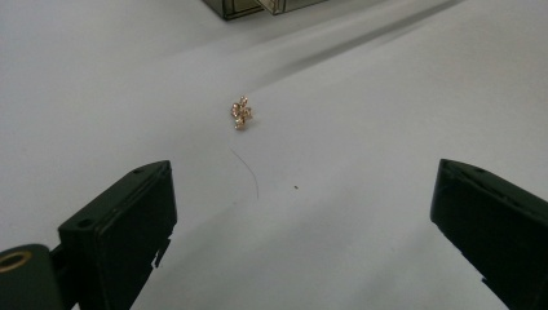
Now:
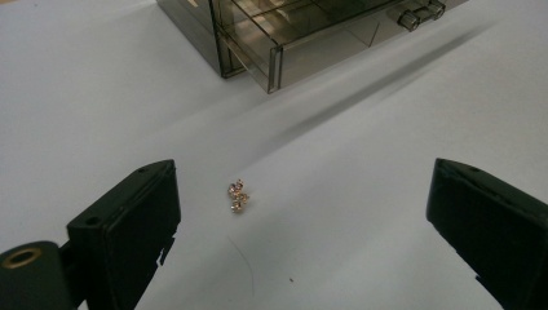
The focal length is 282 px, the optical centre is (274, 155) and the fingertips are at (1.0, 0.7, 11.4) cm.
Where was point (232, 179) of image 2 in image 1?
[235, 99]
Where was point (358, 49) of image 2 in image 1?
out of view
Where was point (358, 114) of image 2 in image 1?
[358, 55]
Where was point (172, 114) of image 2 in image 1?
[173, 48]
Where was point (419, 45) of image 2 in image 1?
[413, 4]
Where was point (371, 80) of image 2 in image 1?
[369, 29]
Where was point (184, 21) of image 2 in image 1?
out of view
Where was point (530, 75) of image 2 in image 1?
[518, 33]
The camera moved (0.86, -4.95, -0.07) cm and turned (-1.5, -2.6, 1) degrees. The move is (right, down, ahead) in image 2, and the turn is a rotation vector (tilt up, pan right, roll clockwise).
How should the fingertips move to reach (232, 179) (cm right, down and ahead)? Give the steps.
Same point in image 1: (235, 99)
Lens distortion: small
Corrected for the turn = (235, 99) rotated by (1.5, 2.6, -1) degrees = (247, 92)
Disparity in y = 92 − 179 = -87 px
Pixels from centre = 92 − 155 = -63 px
Depth = (focal length × move down − pixels from centre × move ahead) ÷ disparity = (282 × (-4.95) − (-63) × (-0.07)) ÷ (-87) = (-1395.9 − 4.41) ÷ (-87) = -1400.31 ÷ (-87) = 16.1 cm
Right of the camera = (x − centre x) × depth ÷ focal length = (232 − 274) × 16.1 ÷ 282 = -2.4 cm
Down from the camera = (y − centre y) × depth ÷ focal length = (179 − 155) × 16.1 ÷ 282 = 1.4 cm
Offset = (right, down, depth) − fingertips = (-2.4, 1.4, 16.1) − (1.0, 0.7, 11.4) = (-3.4, 0.7, 4.7) cm
Between the fingers? no
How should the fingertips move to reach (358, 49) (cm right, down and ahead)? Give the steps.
Same point in image 1: out of view, so can't triangulate
Depth by eye ≈ 17.7 cm
Right of the camera = (x − centre x) × depth ÷ focal length = (358 − 274) × 17.7 ÷ 282 = 5.3 cm
Down from the camera = (y − centre y) × depth ÷ focal length = (49 − 155) × 17.7 ÷ 282 = -6.7 cm
Offset = (right, down, depth) − fingertips = (5.3, -6.7, 17.7) − (1.0, 0.7, 11.4) = (4.3, -7.4, 6.3) cm
Between the fingers? no
